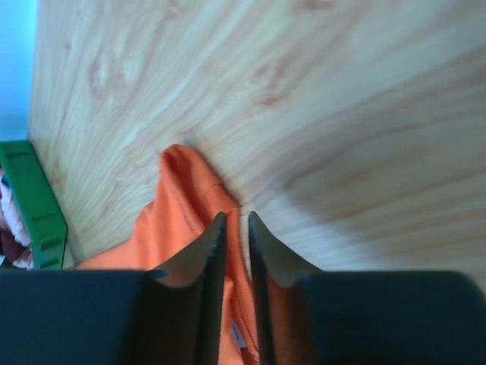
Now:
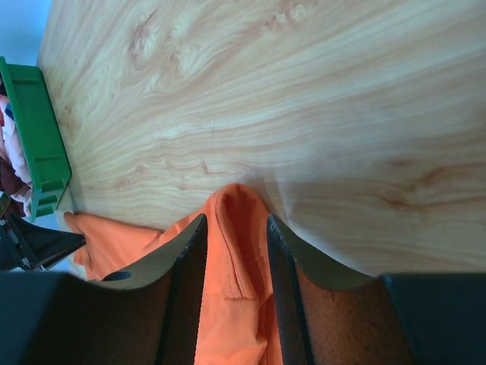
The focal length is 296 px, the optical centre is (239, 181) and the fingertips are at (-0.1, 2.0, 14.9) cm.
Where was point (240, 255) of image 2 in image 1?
[187, 199]
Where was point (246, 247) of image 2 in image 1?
[191, 192]
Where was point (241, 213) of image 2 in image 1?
[182, 166]
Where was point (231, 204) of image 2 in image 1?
[173, 161]
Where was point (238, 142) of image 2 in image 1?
[173, 116]
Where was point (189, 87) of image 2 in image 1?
[134, 91]
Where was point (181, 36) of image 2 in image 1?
[121, 56]
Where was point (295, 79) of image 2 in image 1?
[192, 46]
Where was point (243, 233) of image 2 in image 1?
[187, 182]
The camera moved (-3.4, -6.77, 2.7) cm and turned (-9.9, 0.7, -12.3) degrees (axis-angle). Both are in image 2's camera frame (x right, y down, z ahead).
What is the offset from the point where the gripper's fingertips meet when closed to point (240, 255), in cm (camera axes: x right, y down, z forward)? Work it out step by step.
Same point in image 1: (187, 199)
Lens distortion: small
Corrected for the turn = (187, 199) rotated by (9.9, -0.7, 12.3) degrees = (186, 136)
Disparity in y = 136 - 255 = -119 px
Pixels from centre = 136 - 181 = -45 px
Depth = (focal length · move down - pixels from centre · move ahead) / disparity = (296 · (-6.77) - (-45) · 2.7) / (-119) = (-2003.92 - (-121.5)) / (-119) = -1882.42 / (-119) = 15.8 cm
Right of the camera = (x - centre x) · depth / focal length = (240 - 239) · 15.8 / 296 = 0.1 cm
Down from the camera = (y - centre y) · depth / focal length = (255 - 181) · 15.8 / 296 = 4.0 cm
From the fingertips = (right, down, depth) - fingertips = (0.1, 4.0, 15.8) - (-0.1, 2.0, 14.9) = (0.2, 2.0, 0.9) cm
Would the fingertips close on that exact spot? no
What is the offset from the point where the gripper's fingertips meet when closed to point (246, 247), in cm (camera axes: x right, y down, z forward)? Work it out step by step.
Same point in image 1: (191, 192)
Lens distortion: small
Corrected for the turn = (191, 192) rotated by (9.9, -0.7, 12.3) degrees = (191, 130)
Disparity in y = 130 - 247 = -117 px
Pixels from centre = 130 - 181 = -51 px
Depth = (focal length · move down - pixels from centre · move ahead) / disparity = (296 · (-6.77) - (-51) · 2.7) / (-117) = (-2003.92 - (-137.7)) / (-117) = -1866.22 / (-117) = 16.0 cm
Right of the camera = (x - centre x) · depth / focal length = (246 - 239) · 16.0 / 296 = 0.4 cm
Down from the camera = (y - centre y) · depth / focal length = (247 - 181) · 16.0 / 296 = 3.6 cm
From the fingertips = (right, down, depth) - fingertips = (0.4, 3.6, 16.0) - (-0.1, 2.0, 14.9) = (0.5, 1.6, 1.1) cm
Would the fingertips close on that exact spot? maybe
